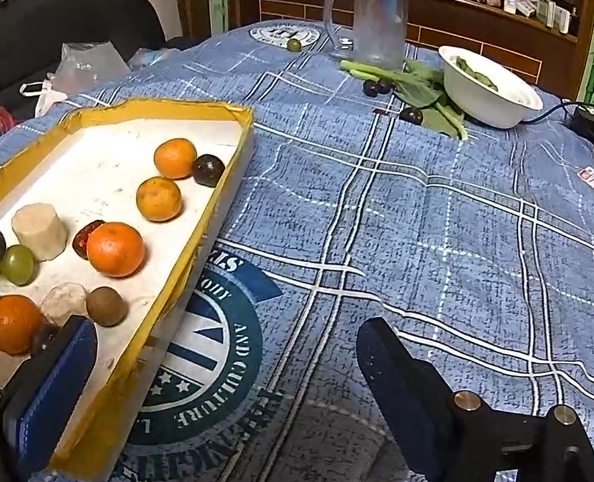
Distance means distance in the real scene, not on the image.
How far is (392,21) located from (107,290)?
0.481m

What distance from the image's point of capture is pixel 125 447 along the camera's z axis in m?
0.148

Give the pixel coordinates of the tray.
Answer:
(232,152)

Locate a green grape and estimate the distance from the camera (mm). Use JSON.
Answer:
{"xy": [19, 263], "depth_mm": 195}

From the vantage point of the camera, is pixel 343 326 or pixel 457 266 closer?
pixel 343 326

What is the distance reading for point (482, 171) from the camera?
338 mm

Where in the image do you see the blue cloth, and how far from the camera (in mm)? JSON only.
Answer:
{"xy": [449, 235], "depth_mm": 269}

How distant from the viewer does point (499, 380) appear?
18.5 centimetres

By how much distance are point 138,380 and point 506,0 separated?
122.5 cm

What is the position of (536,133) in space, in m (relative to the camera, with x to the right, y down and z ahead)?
(0.328, -0.133, 0.423)

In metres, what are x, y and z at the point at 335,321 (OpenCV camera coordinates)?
(0.022, 0.045, 0.213)

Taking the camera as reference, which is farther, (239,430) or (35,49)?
(35,49)

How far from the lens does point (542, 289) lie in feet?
0.771

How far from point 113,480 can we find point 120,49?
4.316ft

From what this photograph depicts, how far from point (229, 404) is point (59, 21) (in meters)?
1.223

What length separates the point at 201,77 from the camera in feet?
1.369

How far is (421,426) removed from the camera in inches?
2.94

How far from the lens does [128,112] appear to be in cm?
31.8

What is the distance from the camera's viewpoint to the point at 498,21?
2.828ft

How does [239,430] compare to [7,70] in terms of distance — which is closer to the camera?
[239,430]
